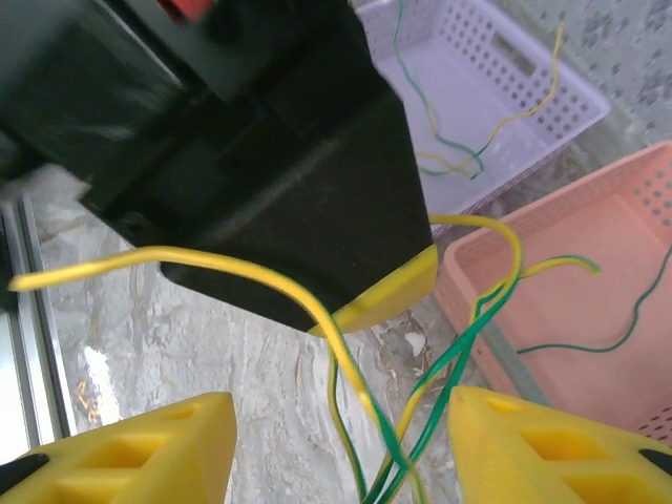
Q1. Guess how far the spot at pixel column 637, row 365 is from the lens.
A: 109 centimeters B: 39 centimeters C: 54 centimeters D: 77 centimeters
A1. B

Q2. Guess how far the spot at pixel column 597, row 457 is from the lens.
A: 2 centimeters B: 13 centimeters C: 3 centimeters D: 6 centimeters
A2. D

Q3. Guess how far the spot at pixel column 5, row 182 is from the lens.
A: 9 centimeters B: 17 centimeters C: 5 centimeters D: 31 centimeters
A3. C

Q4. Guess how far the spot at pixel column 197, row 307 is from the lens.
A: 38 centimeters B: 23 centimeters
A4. A

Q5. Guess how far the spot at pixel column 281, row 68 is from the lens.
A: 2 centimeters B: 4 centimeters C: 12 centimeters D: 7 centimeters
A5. D

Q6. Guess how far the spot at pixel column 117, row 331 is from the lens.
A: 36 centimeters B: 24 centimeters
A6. A

